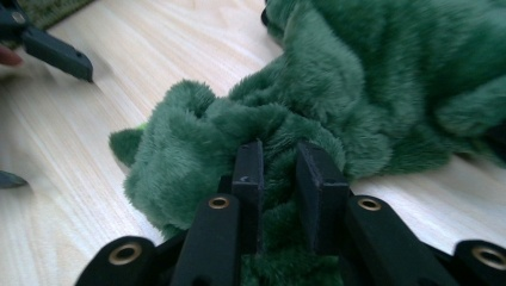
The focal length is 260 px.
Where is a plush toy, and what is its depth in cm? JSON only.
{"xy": [382, 86], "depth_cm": 11.0}
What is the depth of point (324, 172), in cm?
7.3
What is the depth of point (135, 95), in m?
0.18
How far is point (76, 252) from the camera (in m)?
0.14
